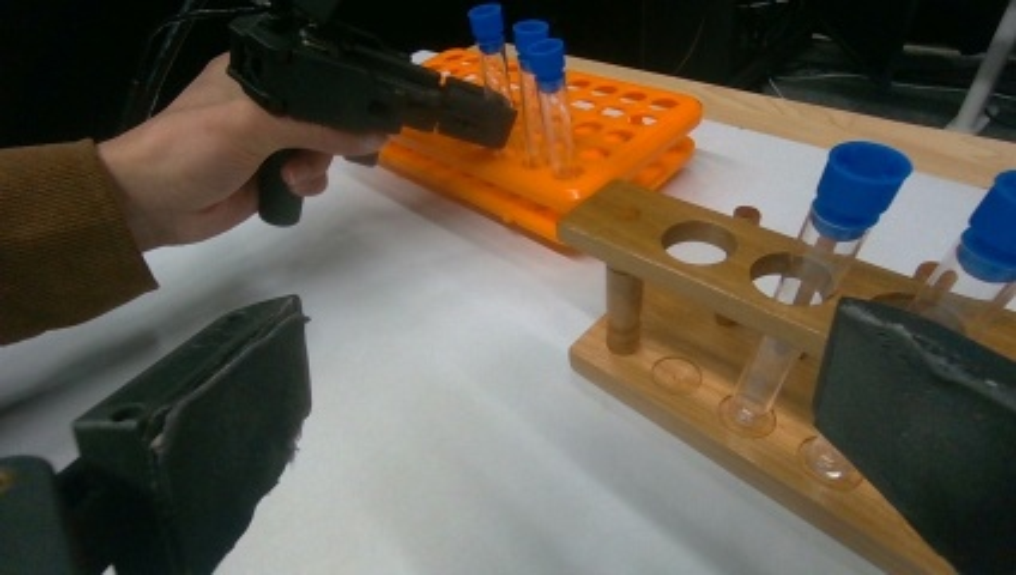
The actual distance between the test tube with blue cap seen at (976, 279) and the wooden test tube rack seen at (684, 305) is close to 13.1 centimetres.
